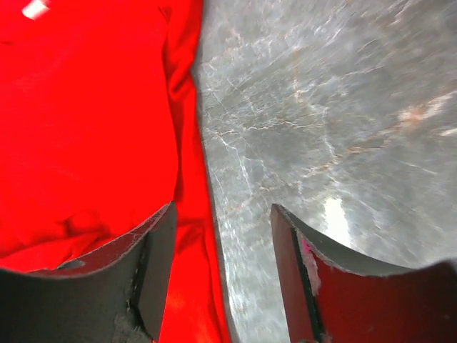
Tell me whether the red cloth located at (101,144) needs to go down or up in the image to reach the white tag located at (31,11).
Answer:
up
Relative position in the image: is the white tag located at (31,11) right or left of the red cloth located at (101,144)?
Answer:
left
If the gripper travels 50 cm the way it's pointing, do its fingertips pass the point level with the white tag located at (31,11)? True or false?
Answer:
true
